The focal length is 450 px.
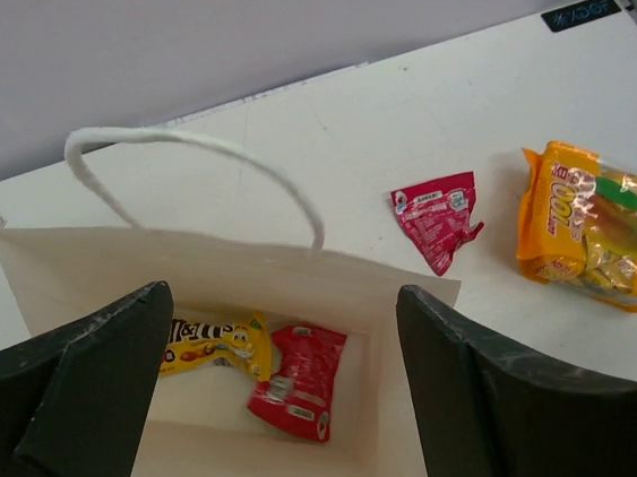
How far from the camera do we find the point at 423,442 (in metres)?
0.119

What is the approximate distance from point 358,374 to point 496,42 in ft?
1.491

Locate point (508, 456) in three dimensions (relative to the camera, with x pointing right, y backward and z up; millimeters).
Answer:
(30, -71, -35)

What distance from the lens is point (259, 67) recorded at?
0.507 metres

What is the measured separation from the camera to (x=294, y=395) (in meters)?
0.403

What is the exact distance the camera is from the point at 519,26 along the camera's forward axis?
23.32 inches

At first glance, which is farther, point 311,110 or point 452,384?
point 311,110

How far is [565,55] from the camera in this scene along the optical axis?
0.580m

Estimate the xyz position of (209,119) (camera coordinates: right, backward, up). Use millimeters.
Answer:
(-129, -522, 141)

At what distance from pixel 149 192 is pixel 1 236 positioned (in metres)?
0.309

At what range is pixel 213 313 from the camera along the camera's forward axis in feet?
1.329

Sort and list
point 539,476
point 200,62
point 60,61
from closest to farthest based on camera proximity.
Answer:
point 539,476 → point 60,61 → point 200,62

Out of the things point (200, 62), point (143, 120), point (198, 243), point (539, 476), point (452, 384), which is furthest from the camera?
point (143, 120)

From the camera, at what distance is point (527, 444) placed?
6.5cm

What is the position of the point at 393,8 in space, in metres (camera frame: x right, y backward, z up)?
(0.083, -0.501, 0.258)

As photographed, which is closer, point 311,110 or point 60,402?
point 60,402

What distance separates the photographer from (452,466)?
97 mm

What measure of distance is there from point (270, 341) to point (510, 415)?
35.0cm

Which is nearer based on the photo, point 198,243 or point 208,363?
point 198,243

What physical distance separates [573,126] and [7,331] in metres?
0.671

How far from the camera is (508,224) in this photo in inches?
19.62

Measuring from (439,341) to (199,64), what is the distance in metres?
0.447

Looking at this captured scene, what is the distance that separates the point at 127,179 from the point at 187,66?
0.142 m
